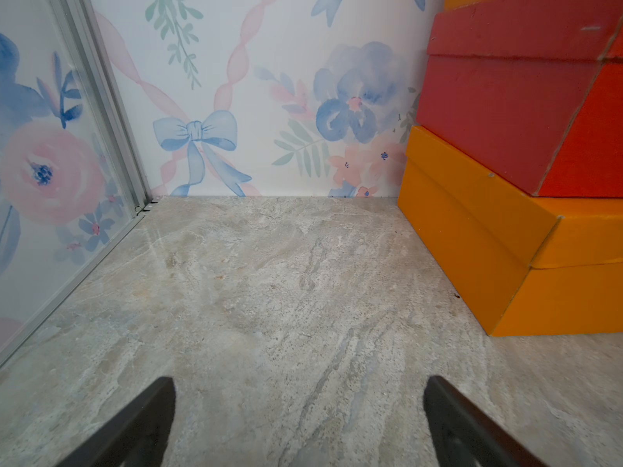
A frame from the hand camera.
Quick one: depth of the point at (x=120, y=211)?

0.423m

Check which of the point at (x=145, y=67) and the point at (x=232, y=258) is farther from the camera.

The point at (x=145, y=67)

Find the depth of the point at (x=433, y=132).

0.337m

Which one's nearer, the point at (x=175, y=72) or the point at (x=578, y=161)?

The point at (x=578, y=161)

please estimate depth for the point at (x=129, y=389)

0.193m

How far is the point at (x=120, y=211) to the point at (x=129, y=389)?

0.325m

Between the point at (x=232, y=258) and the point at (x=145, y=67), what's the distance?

0.311m

